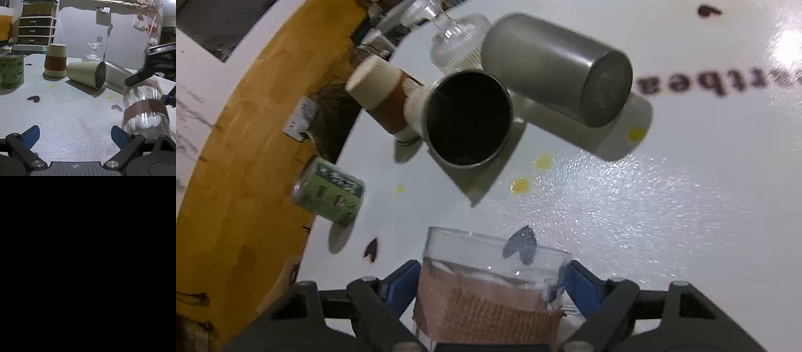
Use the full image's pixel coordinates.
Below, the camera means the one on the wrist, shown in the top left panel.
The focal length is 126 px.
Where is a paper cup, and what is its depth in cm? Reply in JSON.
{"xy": [55, 61], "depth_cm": 37.2}
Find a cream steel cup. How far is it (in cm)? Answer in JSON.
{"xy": [86, 74], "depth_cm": 32.4}
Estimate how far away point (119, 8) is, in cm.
95.2
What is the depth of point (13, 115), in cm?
20.9
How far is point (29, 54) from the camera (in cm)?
100.1
